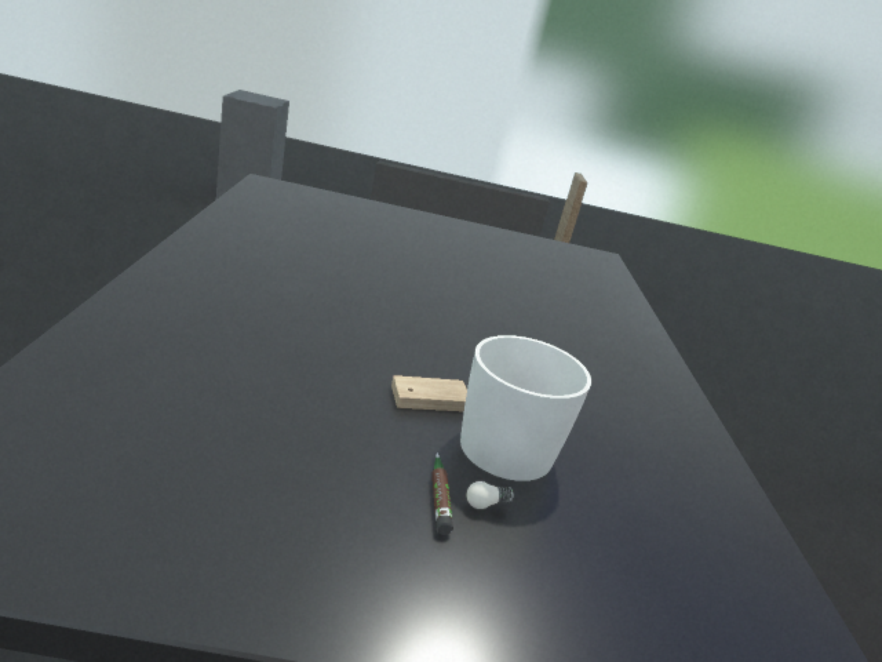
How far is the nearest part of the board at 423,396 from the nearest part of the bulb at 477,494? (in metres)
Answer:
0.115 meters
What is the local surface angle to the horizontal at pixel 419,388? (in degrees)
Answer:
1 deg
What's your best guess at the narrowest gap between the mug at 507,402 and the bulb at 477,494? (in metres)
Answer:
0.025 meters
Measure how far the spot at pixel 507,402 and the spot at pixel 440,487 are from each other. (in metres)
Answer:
0.082 meters
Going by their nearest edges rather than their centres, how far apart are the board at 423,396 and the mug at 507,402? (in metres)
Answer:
0.015 meters
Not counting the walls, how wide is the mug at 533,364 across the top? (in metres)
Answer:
0.090 meters
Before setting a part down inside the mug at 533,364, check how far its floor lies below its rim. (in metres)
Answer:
0.080 meters
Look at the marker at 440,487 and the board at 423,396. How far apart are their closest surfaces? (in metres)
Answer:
0.072 meters
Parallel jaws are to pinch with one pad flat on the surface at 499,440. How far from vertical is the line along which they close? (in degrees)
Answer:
84 deg
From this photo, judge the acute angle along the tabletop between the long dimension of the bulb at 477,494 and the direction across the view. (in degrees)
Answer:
15 deg
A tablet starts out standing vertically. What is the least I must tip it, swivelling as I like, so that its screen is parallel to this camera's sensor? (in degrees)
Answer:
26 deg
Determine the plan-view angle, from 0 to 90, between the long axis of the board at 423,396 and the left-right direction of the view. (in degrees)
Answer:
12 deg
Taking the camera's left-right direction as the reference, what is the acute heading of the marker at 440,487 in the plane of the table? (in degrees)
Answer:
86 deg
